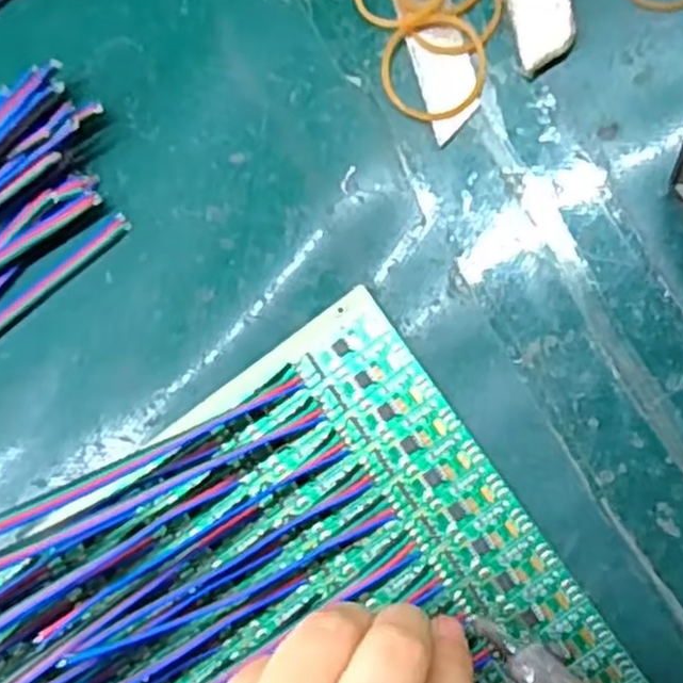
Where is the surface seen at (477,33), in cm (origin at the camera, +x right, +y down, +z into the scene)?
(4.3, -9.6, 24.4)

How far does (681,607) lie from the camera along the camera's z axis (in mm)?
215

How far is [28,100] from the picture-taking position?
276 mm

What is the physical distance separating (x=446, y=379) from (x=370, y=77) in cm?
9.9

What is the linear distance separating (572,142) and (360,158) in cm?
6.6

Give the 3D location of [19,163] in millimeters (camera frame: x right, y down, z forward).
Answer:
(-101, -58, 278)

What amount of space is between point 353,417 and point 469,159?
0.087 m

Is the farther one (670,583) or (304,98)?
(304,98)

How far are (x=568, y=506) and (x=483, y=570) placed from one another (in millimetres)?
31

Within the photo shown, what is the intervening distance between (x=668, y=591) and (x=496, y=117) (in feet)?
0.489

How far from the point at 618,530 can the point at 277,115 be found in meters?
0.166

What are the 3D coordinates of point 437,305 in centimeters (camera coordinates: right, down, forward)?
(3.0, -1.1, 24.2)

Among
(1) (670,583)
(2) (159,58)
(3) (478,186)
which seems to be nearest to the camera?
(1) (670,583)

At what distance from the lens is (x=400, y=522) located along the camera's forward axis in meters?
0.241

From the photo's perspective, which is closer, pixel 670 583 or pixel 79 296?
pixel 670 583

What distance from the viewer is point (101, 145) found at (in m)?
0.280

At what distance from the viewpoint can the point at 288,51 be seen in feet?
0.859

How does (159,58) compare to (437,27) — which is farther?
(159,58)

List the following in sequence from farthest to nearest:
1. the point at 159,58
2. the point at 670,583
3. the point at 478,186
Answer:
the point at 159,58, the point at 478,186, the point at 670,583

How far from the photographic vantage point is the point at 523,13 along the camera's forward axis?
0.237 meters

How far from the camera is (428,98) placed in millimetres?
247

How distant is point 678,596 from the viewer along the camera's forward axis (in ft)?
0.706

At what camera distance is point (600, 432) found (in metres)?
0.225
